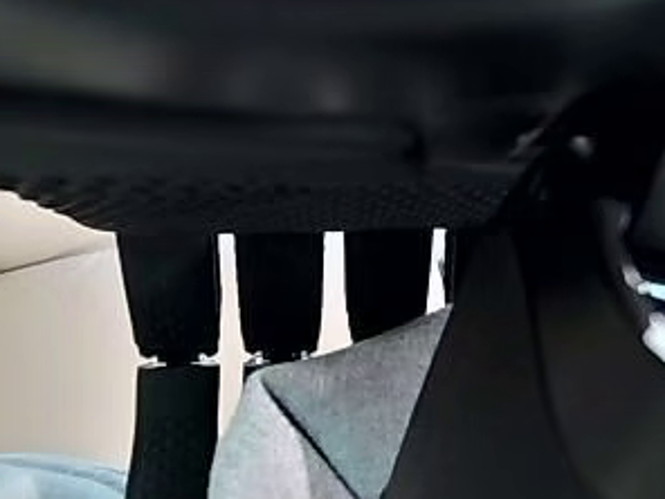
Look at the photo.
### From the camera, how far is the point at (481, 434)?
7.7 cm

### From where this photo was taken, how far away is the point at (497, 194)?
7.6 cm

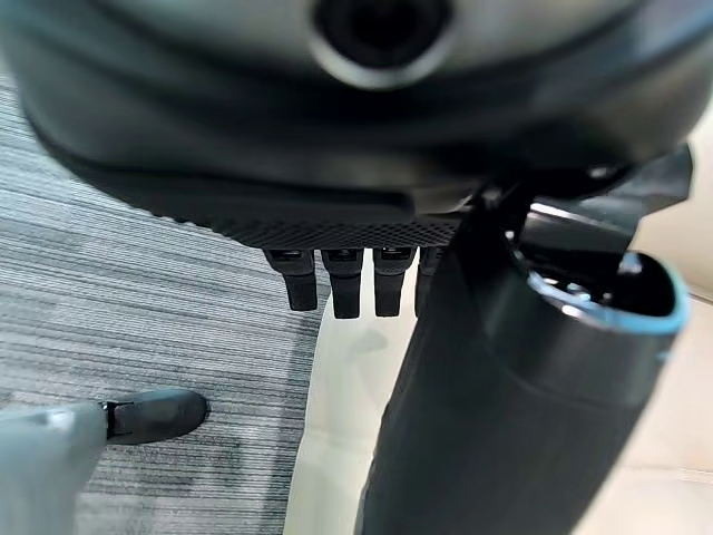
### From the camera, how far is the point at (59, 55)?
4.6 cm

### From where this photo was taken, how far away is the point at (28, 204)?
55.1 cm

